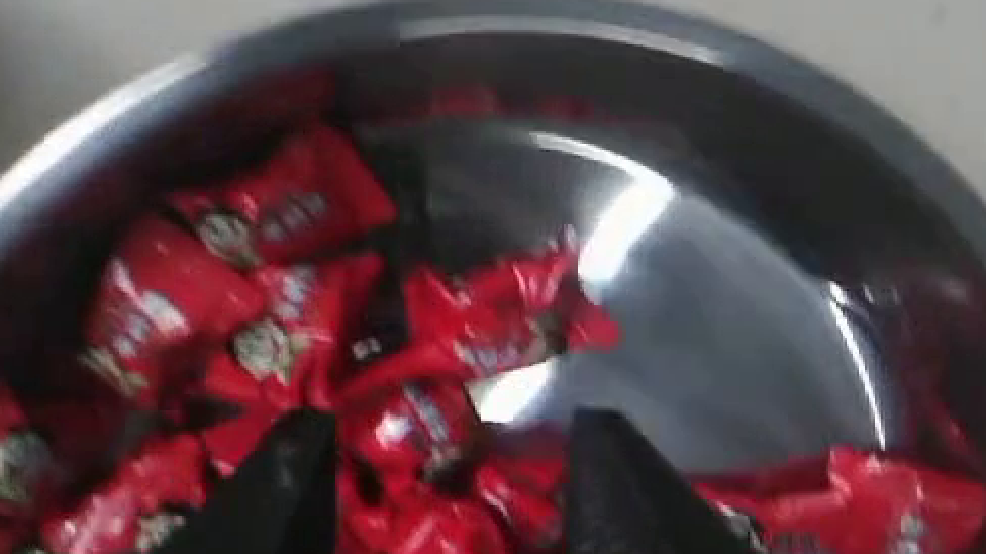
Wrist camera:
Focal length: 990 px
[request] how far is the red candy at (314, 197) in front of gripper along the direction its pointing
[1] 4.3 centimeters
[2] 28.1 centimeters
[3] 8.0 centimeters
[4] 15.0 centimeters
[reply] [3] 8.0 centimeters
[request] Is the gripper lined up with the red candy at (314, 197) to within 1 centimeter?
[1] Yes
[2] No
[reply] [2] No
